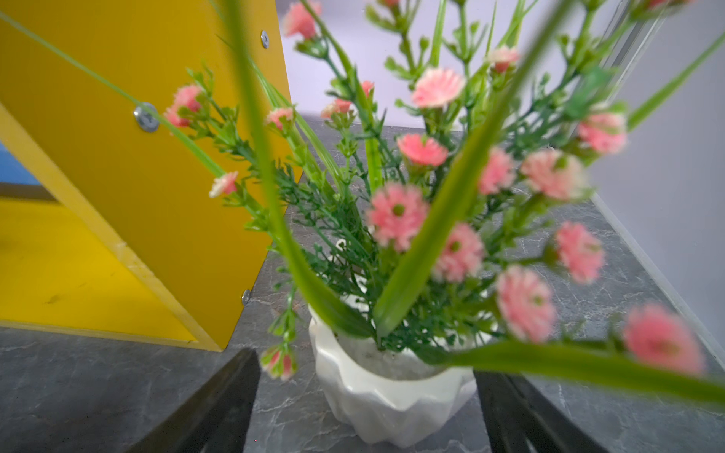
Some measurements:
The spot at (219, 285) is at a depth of 16.2 centimeters.
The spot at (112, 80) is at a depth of 8.9 centimeters.
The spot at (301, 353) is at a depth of 17.7 centimeters.
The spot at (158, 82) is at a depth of 10.7 centimeters.
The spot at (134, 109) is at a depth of 9.7 centimeters.
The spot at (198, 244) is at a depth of 13.8 centimeters.
